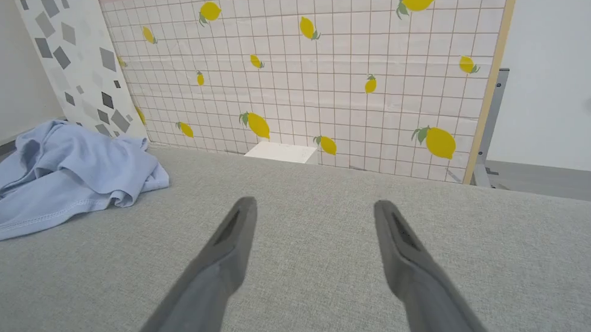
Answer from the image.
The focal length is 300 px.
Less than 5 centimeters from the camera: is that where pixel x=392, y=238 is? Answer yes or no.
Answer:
no
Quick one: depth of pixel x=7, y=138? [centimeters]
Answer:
163.8 centimeters.
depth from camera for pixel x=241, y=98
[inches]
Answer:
Depth: 40.3 inches.
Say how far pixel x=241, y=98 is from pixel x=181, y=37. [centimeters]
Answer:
I'd say 27.5 centimeters.
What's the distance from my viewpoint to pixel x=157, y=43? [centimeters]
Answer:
I'd say 105.2 centimeters.
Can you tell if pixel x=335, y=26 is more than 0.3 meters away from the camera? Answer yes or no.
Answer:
yes
